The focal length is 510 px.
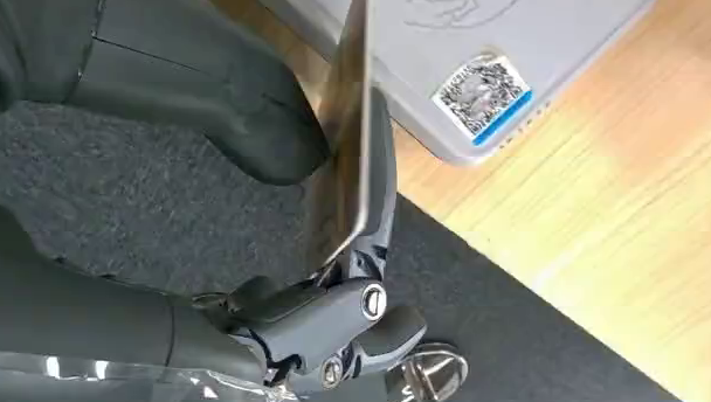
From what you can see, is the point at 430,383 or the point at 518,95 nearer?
the point at 518,95

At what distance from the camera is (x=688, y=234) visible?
26.6cm

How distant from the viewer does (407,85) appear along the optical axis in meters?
0.140

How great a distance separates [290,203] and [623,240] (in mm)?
910

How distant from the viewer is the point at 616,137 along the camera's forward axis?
0.706 feet

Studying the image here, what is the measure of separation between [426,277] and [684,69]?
1219 mm

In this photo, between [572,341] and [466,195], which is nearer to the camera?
[466,195]

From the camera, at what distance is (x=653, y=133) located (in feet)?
0.719

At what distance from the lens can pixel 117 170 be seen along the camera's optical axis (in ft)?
3.123

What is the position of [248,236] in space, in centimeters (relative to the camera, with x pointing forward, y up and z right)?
(114.3, -8.1, -24.5)

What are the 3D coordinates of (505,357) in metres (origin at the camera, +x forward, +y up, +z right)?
(1.747, -0.528, 0.504)

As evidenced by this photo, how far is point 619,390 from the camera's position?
213.9 cm

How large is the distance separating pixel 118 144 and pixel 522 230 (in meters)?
0.873

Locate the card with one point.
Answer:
(351,118)

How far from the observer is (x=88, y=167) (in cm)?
93.1

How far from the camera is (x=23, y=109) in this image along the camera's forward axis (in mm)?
836

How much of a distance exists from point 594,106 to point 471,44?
0.090 m

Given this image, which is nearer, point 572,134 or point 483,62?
point 483,62
